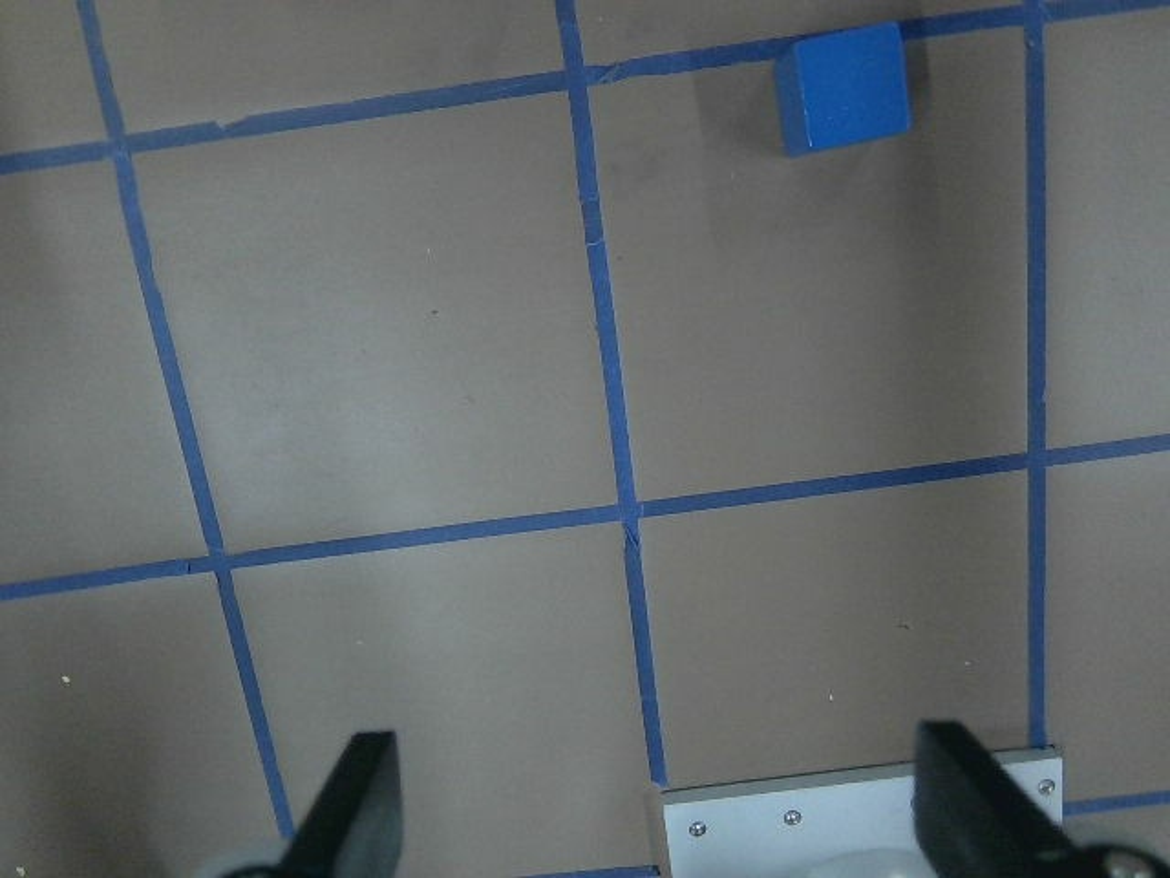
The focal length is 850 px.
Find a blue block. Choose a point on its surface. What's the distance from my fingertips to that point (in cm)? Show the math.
Where the fingertips would meet: pixel (651, 745), depth ≈ 16.0 cm
Blue block: pixel (843, 92), depth ≈ 39.8 cm
Forward = object depth - fingertip depth = 39.8 - 16.0 = 23.8 cm
Right of the fingertips ≈ 10.8 cm
Down from the fingertips ≈ -22.0 cm
Straight-line distance = √(forward² + right² + down²) = √(23.8² + 10.8² + (-22.0)²) = 34.2 cm
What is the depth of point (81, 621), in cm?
51.9
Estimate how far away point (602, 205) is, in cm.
45.9
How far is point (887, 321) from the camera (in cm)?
47.4
